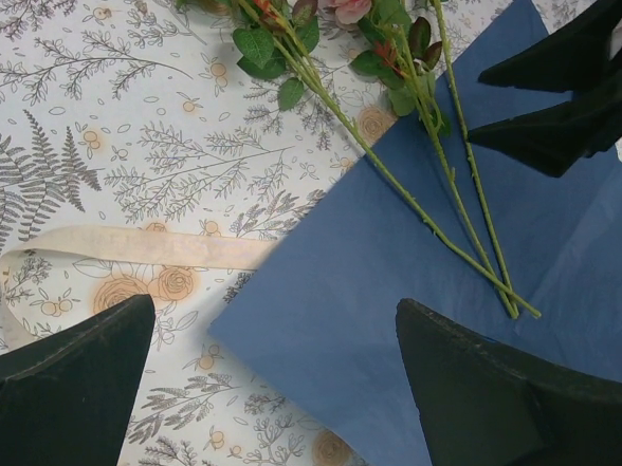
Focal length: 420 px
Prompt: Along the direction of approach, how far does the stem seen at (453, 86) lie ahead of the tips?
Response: Projected onto the approach axis, the distance from the fingertips to the stem seen at (453, 86) comes to 13.4 inches.

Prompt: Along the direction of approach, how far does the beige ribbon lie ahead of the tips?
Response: Projected onto the approach axis, the distance from the fingertips to the beige ribbon comes to 4.5 inches.

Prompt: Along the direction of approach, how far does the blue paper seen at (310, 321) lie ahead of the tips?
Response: Projected onto the approach axis, the distance from the fingertips to the blue paper comes to 4.0 inches.

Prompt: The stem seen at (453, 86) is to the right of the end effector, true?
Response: yep

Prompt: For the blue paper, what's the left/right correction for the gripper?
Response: The left-right offset of the blue paper with respect to the end effector is 1.1 inches to the right.

